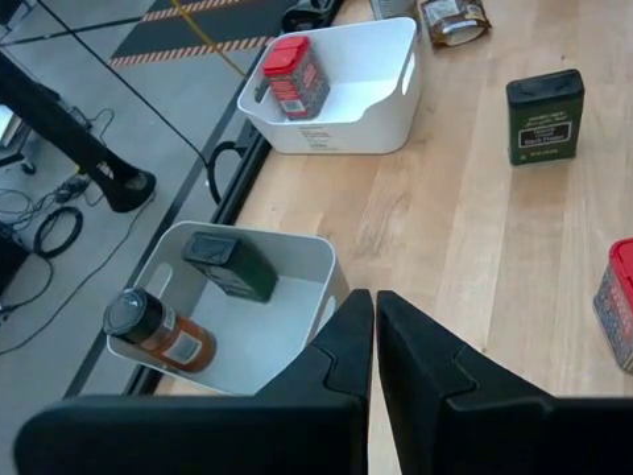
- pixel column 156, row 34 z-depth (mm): 3003
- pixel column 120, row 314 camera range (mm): 352
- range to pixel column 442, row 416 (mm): 59
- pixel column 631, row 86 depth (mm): 413
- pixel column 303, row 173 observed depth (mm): 519
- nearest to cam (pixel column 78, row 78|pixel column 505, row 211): pixel column 505, row 211
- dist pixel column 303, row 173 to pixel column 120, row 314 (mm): 261
